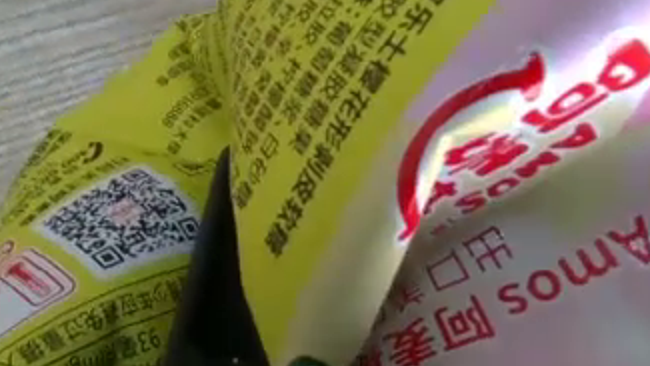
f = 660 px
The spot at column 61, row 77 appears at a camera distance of 17.9cm.
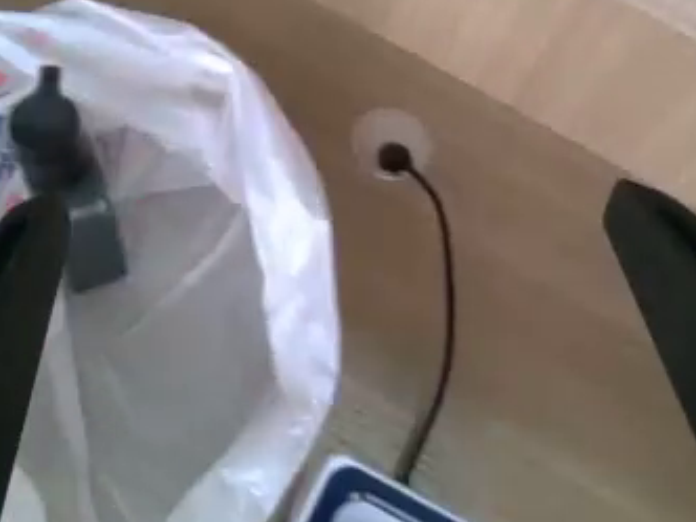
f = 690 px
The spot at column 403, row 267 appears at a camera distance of 44.9cm.
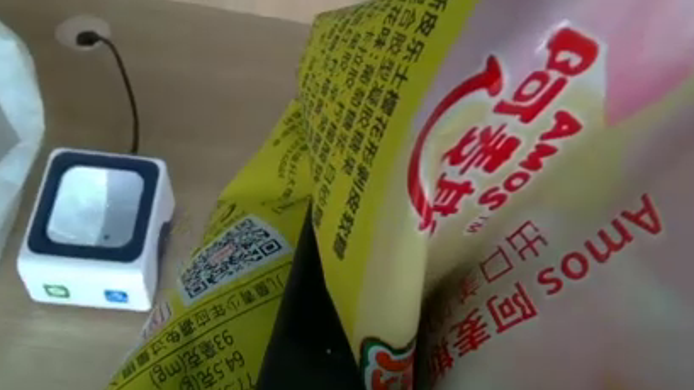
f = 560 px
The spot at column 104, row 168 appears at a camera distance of 43.5cm.
